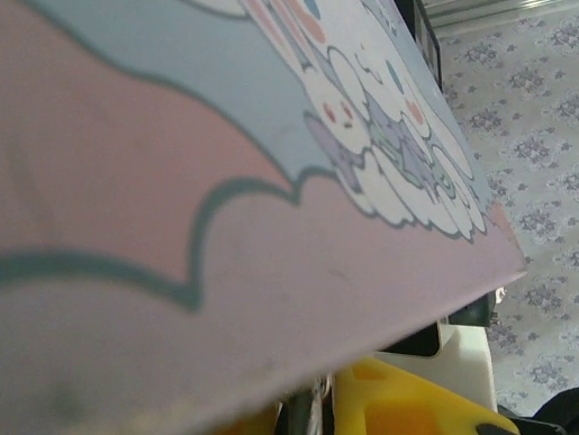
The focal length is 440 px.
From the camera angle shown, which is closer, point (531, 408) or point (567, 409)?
point (567, 409)

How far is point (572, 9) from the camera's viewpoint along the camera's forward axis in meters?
0.679

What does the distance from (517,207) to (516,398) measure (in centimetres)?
29.4

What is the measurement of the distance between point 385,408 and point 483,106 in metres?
0.760

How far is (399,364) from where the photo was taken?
0.181 metres

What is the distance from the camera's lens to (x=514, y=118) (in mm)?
705

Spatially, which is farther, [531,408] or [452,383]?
[531,408]

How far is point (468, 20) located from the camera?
0.739 m

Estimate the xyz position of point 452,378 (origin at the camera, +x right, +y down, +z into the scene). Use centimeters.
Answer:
(6.5, 6.4, 17.4)

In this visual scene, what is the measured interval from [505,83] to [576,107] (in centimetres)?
11.2

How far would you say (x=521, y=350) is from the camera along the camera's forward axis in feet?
2.196

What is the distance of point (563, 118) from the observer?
67.2 centimetres

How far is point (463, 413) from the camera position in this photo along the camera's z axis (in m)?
0.065

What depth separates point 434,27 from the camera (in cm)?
76.4

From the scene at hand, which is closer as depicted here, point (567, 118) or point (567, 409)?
point (567, 409)

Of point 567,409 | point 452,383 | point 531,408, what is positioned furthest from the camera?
point 531,408

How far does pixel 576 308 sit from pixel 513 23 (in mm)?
467

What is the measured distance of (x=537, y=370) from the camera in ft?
2.154

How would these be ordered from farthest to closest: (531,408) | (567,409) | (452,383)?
(531,408) > (567,409) > (452,383)

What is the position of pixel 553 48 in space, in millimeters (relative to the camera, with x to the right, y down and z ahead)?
(421, -269, 687)

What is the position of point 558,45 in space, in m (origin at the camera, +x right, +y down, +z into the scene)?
(0.427, -0.273, 0.684)

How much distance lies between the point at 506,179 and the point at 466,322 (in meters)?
0.605

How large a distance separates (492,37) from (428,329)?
0.714 meters
